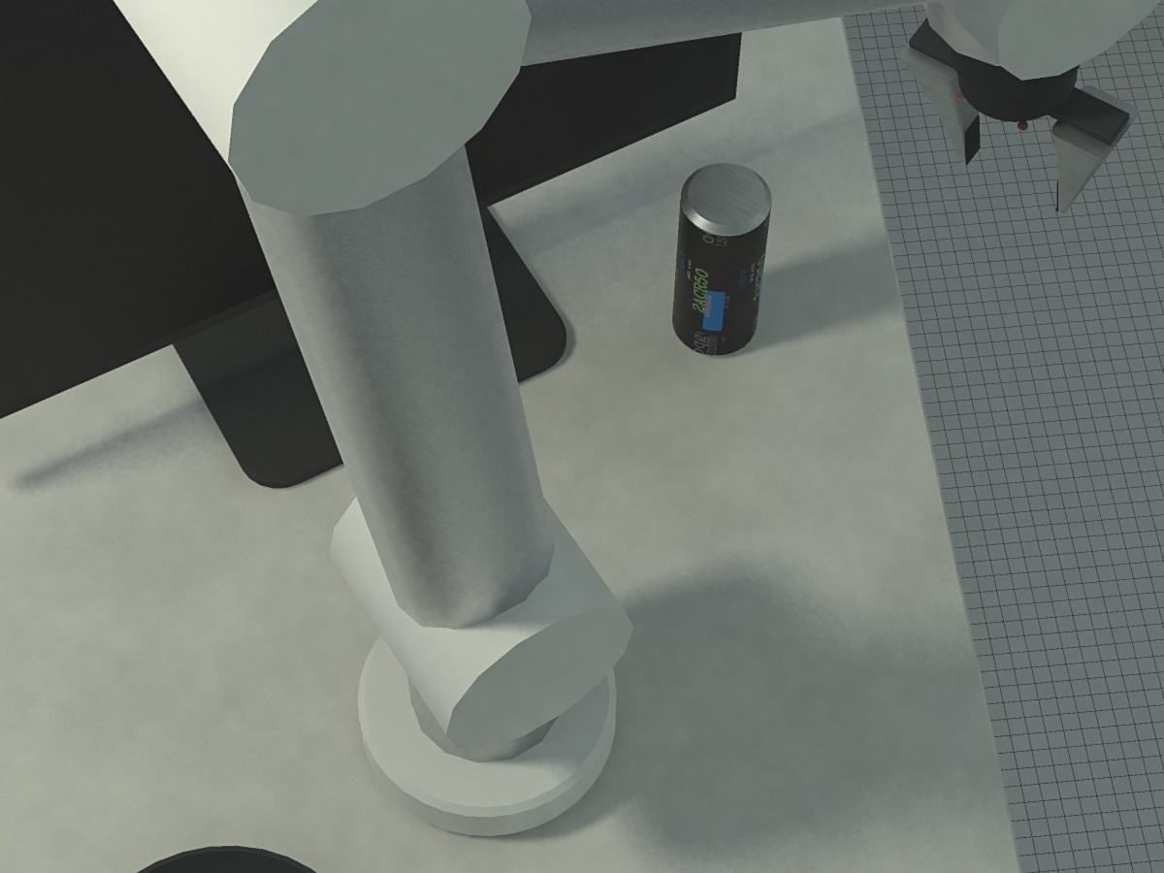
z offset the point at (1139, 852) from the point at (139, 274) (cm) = 81
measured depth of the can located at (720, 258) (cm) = 136
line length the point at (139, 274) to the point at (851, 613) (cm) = 45
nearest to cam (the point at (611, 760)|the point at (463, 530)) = point at (463, 530)
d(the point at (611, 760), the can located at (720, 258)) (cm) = 30
